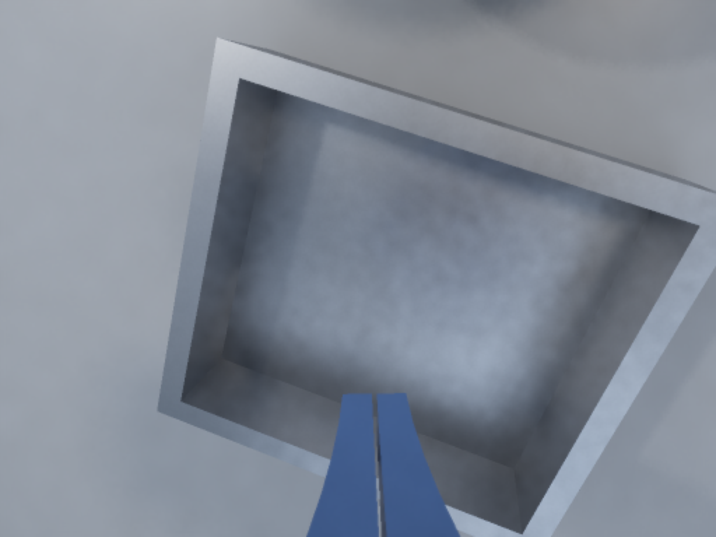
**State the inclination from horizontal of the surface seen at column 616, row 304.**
90°

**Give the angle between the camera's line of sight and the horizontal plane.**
68°

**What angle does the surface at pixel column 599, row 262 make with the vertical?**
90°

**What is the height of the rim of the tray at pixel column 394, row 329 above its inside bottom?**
28 mm

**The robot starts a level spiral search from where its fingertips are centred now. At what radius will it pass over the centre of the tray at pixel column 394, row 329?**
7 mm

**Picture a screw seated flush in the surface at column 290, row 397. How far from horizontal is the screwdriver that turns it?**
0°

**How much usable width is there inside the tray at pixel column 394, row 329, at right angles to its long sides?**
101 mm

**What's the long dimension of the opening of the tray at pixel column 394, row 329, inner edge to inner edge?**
113 mm

